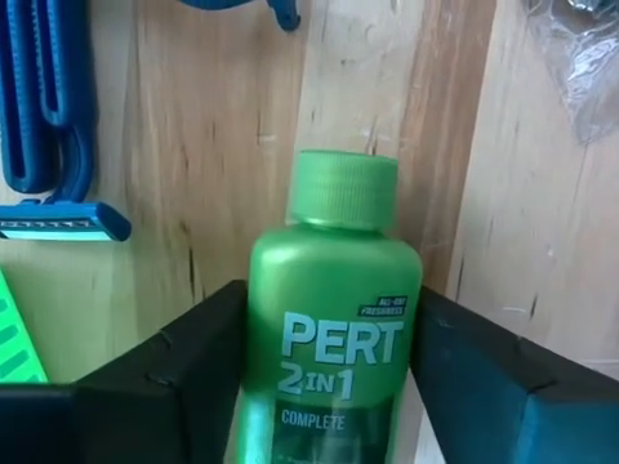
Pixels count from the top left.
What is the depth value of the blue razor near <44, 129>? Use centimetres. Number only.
9.9
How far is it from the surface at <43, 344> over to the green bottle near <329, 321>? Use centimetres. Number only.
8.4
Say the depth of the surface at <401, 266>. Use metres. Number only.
0.087
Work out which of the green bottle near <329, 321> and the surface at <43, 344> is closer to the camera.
green bottle near <329, 321>
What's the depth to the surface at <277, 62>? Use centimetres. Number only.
10.6
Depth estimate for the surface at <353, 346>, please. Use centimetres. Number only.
8.5
